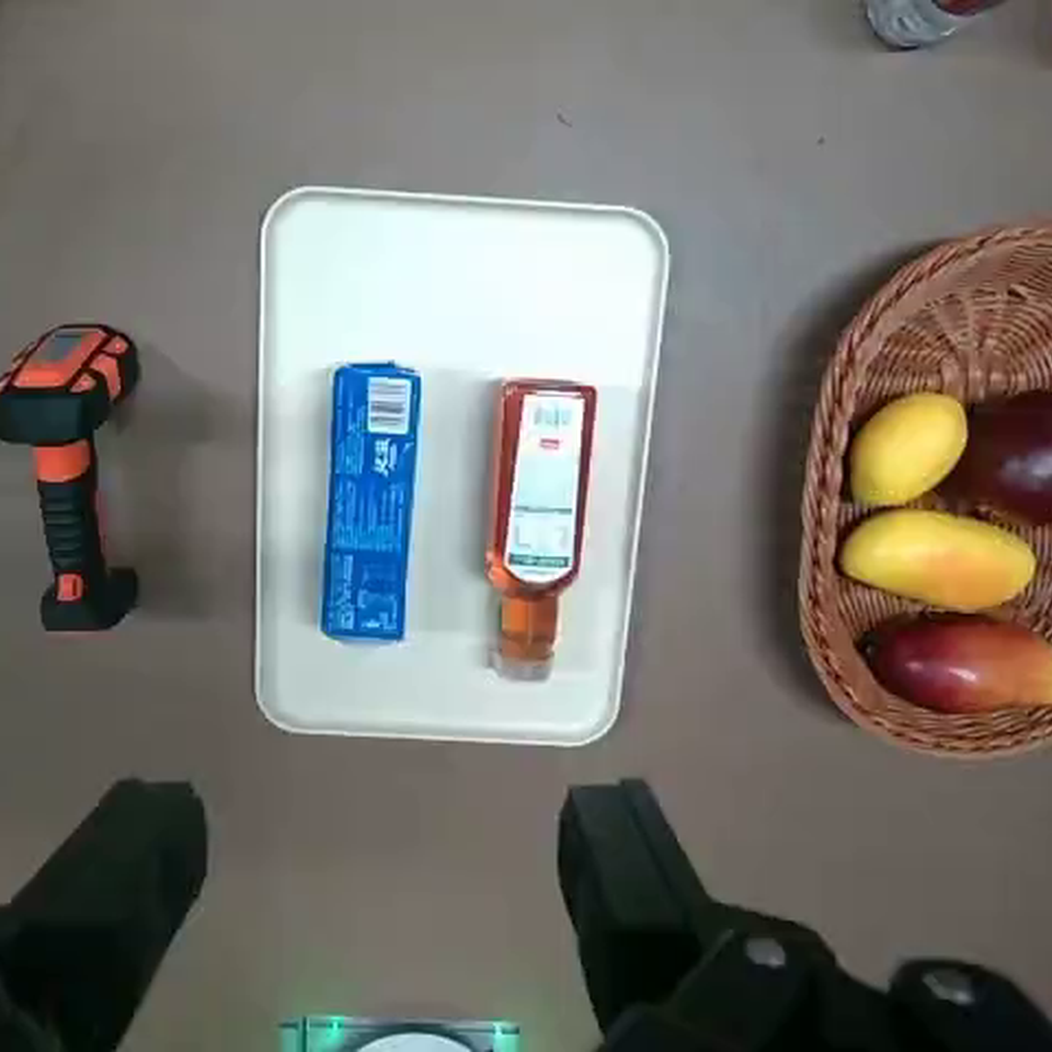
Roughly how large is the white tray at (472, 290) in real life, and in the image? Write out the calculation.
True size ≈ 37.8 cm
Edge pixels: (440, 736), (467, 198)
Size in the image = sqrt((467 - 440)^2 + (736 - 198)^2) = 539 px
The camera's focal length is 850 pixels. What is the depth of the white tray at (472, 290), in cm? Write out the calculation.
Depth = focal length * true size / size in the image = 850 * 37.8 / 539 = 59.6 cm
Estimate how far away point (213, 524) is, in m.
0.596
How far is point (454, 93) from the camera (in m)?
0.533
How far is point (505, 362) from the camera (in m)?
0.570
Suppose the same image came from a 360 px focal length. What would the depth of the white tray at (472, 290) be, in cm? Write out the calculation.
Depth = focal length * true size / size in the image = 360 * 37.8 / 539 = 25.2 cm
